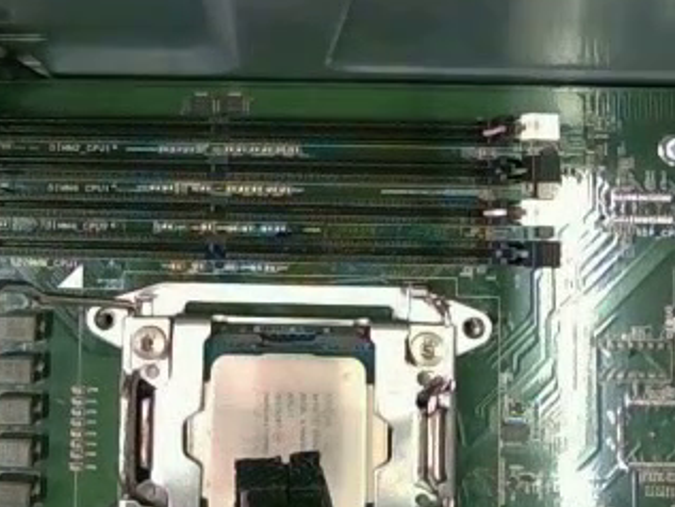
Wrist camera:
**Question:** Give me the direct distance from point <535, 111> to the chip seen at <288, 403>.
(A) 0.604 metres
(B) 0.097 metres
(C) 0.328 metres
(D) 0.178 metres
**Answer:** (B) 0.097 metres

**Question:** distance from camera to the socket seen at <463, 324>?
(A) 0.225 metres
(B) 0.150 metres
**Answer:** (A) 0.225 metres

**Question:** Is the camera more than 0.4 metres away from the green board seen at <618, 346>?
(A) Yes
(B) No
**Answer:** (B) No

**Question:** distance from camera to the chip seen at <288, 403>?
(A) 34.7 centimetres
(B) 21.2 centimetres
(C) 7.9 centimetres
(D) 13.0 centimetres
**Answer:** (B) 21.2 centimetres

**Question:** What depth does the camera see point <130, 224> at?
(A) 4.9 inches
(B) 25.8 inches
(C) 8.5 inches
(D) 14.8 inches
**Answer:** (C) 8.5 inches

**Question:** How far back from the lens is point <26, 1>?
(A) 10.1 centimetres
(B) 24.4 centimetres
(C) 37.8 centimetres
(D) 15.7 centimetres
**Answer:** (D) 15.7 centimetres

